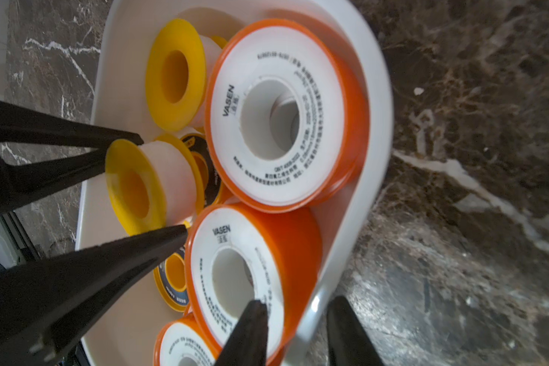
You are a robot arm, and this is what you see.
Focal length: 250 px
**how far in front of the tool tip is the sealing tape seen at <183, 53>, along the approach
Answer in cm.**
8.3

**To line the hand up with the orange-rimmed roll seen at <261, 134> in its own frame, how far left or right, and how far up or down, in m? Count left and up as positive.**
[0.017, 0.049]

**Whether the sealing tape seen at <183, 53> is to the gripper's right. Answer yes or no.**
No

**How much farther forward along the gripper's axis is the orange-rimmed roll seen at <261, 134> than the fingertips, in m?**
0.045

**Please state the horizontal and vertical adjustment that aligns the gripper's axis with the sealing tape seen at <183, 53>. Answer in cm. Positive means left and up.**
[6.2, 7.8]

